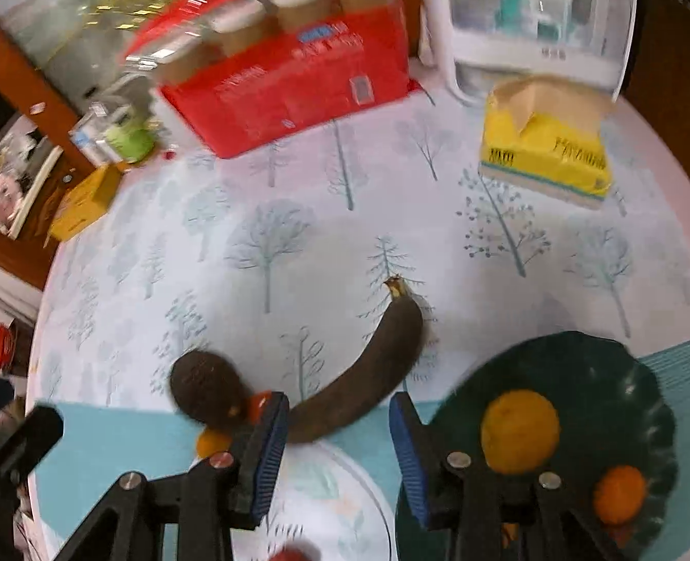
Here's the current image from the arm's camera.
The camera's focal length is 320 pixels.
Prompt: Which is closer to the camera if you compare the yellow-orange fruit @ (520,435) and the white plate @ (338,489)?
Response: the yellow-orange fruit

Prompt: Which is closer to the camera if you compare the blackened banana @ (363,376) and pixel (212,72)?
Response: the blackened banana @ (363,376)

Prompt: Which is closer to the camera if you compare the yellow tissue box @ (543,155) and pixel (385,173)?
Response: the yellow tissue box @ (543,155)

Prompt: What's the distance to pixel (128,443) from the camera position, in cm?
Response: 24.3 cm

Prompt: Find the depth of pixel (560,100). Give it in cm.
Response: 19.8 cm

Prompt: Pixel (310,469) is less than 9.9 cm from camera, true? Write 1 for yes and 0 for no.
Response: 0

